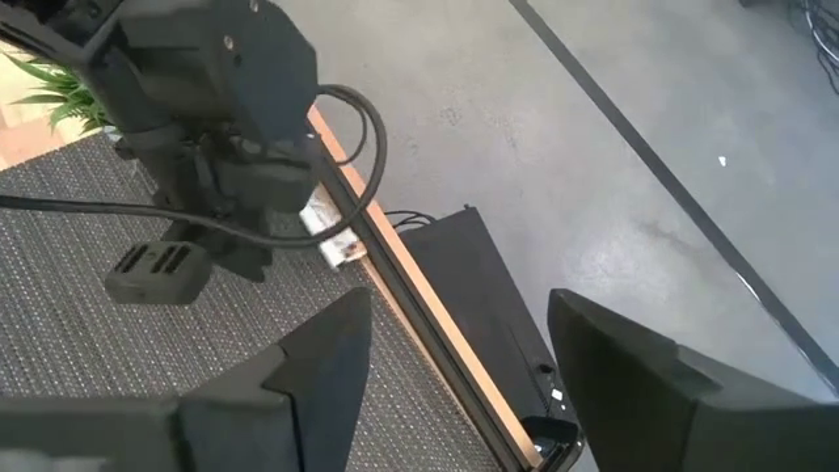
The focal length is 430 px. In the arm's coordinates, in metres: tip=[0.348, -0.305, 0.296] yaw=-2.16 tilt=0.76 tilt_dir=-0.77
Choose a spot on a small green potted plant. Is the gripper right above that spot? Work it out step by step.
Small green potted plant: at (62, 91)
Where the gripper would land: (374, 379)
Error right in the picture: about -0.254 m
Error up in the picture: about 0.196 m
Picture right, in the arm's axes = (cos(yaw), sin(yaw)) = (cos(-2.16), sin(-2.16)) = (-0.556, -0.831)
Picture up, in the arm's axes = (-sin(yaw), cos(yaw)) = (0.831, -0.556)
Move = error right * picture right + error up * picture up = -0.254 * (-0.556, -0.831) + 0.196 * (0.831, -0.556) = (0.304, 0.102) m
Goal = tip + move = (0.348, -0.305) + (0.304, 0.102) = (0.652, -0.203) m
Length of the move = sqrt(0.304^2 + 0.102^2) = 0.321 m
Lined up (within 0.02 m)? 0.321 >= 0.02, so no
